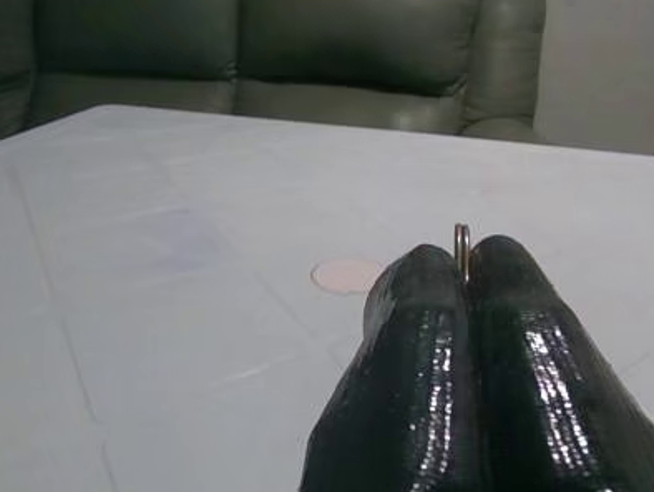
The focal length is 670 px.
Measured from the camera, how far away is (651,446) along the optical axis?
6.2 cm

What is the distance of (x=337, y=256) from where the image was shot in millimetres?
438

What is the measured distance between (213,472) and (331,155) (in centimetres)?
54.3

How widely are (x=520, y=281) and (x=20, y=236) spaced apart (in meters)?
0.435

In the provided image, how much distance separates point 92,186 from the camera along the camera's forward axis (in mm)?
554

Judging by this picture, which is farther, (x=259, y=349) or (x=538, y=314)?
(x=259, y=349)

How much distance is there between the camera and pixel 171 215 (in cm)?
49.9

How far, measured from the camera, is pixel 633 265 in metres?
0.443

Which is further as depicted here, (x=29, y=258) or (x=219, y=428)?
(x=29, y=258)

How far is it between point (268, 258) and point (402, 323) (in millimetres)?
364

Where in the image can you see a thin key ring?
[460, 248]

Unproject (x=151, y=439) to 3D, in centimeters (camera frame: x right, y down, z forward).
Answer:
(-6.8, 7.6, 27.3)

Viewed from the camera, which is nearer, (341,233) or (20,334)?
(20,334)

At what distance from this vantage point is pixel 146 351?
1.086 ft

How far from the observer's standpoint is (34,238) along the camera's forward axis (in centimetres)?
45.3

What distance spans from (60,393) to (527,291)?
267mm

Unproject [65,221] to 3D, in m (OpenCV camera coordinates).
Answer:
(-0.178, -0.017, 0.482)

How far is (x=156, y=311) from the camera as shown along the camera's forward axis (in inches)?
14.45
